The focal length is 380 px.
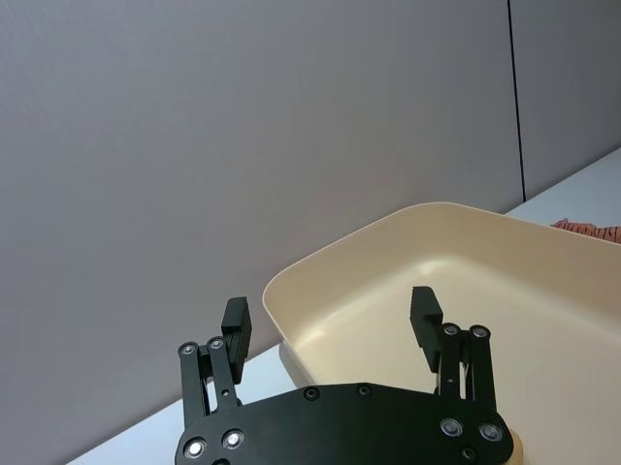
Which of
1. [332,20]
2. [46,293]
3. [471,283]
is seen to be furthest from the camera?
[471,283]

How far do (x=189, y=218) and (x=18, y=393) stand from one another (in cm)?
20.2

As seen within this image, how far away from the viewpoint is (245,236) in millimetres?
381

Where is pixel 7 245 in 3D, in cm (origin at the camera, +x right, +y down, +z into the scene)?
(-23.5, 1.5, 29.2)

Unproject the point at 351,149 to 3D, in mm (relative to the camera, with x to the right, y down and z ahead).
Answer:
(43, -83, 414)

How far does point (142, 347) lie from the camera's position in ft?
1.18

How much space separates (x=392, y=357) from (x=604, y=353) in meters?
0.17

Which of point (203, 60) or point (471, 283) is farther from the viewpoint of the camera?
point (471, 283)

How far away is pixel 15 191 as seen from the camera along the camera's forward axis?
0.939ft

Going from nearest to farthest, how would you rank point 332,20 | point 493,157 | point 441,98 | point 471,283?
point 332,20 → point 471,283 → point 441,98 → point 493,157

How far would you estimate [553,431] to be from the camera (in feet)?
0.83

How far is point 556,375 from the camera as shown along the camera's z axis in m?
0.29

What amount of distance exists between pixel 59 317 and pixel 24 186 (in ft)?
0.37

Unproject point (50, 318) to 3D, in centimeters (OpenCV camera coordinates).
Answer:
(-21.9, 7.7, 31.7)

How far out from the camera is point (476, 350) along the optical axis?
147mm

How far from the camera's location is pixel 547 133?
551 millimetres

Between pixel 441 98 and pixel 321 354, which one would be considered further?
pixel 441 98

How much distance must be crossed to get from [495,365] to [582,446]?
79 mm

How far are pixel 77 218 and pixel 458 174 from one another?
1.406ft

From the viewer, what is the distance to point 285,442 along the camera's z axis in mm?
108

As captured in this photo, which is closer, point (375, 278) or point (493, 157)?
point (375, 278)

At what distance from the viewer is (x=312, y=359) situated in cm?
37.6

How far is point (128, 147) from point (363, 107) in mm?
234
